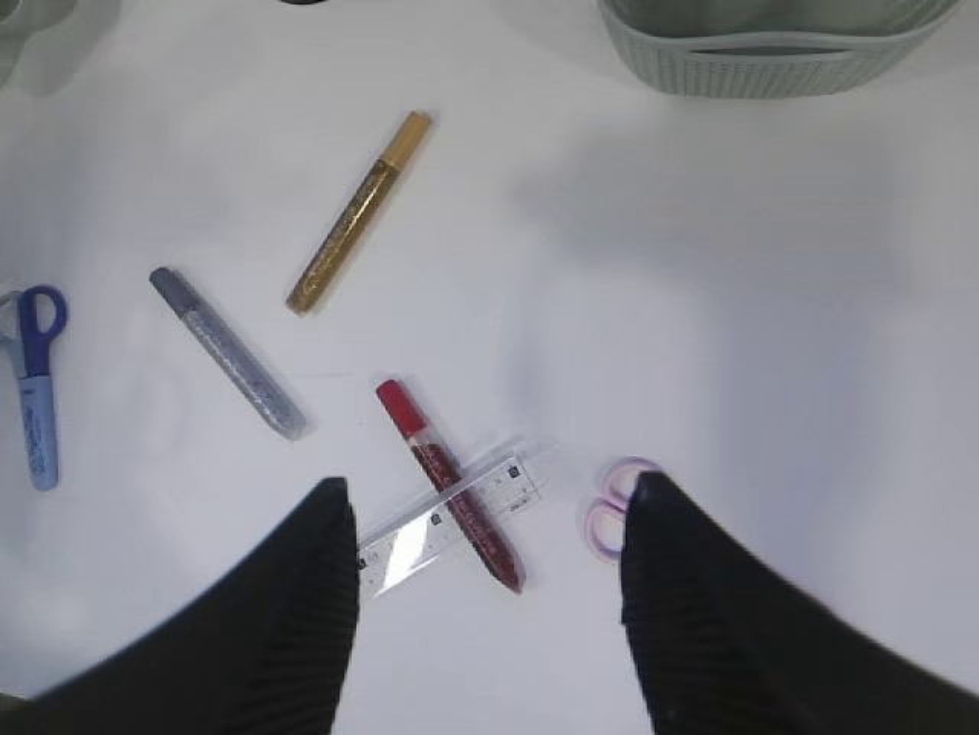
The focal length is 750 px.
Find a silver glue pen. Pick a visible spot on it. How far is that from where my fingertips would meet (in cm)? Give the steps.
Where the fingertips would meet: at (485, 495), depth ≈ 12.1 cm
Silver glue pen: at (199, 317), depth ≈ 43.4 cm
Ahead = object depth - fingertip depth = 43.4 - 12.1 = 31.3 cm
Right of the fingertips ≈ -16.7 cm
Down from the fingertips ≈ -3.7 cm
Distance = sqrt(ahead^2 + right^2 + down^2) = sqrt(31.3^2 + (-16.7)^2 + (-3.7)^2) = 35.7 cm
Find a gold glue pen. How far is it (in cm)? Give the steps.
Position in the image: (338, 245)
Edges: (294, 312), (424, 113)
Size in the image = sqrt((424 - 294)^2 + (312 - 113)^2) = 238 px
Real size ≈ 13.2 cm
Depth = focal length * real size / size in the image = 750 * 13.2 / 238 = 41.6 cm
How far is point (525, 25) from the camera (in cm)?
41.6
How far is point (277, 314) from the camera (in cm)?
43.5
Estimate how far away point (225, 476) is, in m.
0.43
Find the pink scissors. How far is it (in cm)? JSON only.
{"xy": [620, 478], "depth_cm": 38.4}
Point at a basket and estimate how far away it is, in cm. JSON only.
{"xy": [756, 49], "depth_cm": 30.5}
